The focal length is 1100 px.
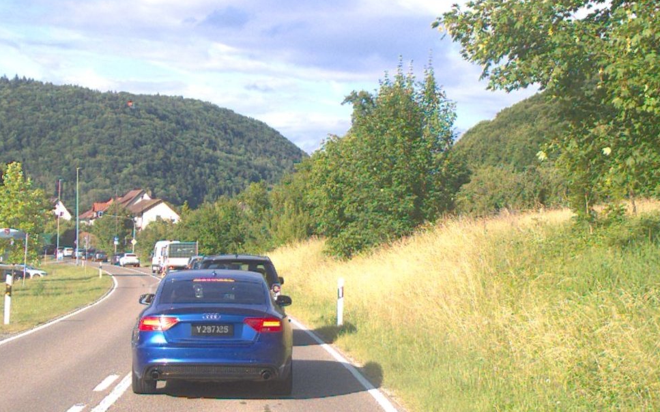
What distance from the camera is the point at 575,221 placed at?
87.7 ft

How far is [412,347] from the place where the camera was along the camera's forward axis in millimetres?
17535

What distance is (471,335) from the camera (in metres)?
17.2

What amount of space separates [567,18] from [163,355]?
9.23m

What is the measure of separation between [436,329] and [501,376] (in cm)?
717

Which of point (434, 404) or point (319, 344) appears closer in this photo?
point (434, 404)

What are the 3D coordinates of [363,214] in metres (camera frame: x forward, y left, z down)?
(46.87, -1.42, 0.36)

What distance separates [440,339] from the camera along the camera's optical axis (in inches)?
695

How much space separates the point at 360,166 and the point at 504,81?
32.2 meters

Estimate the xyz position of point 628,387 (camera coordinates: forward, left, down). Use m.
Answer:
(10.23, -2.77, 1.61)

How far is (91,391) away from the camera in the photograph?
1274 cm

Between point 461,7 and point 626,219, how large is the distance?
406 inches

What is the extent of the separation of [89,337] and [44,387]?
8.64 m

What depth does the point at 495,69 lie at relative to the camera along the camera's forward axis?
15.4 meters

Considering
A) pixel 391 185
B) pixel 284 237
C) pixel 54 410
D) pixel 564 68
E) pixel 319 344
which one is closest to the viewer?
pixel 54 410

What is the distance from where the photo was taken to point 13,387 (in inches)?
503

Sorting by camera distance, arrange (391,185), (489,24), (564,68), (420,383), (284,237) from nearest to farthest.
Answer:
(420,383) < (564,68) < (489,24) < (391,185) < (284,237)

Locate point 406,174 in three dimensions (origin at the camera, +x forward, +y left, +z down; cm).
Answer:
(4490, -310, -121)

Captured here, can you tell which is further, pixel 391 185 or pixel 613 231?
pixel 391 185

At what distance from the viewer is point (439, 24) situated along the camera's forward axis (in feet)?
53.3

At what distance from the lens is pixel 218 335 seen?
11735 mm

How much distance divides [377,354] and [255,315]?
5465 millimetres

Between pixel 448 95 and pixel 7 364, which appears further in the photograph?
pixel 448 95
